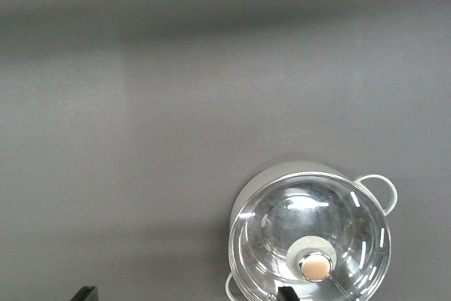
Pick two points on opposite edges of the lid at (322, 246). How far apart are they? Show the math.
Real span ~ 24.0 cm
Edge pixels: (229, 246), (390, 246)
Span in pixels = 390 - 229 = 161 px
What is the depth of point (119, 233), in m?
0.645
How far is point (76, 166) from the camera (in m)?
0.628
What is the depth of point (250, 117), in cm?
56.6
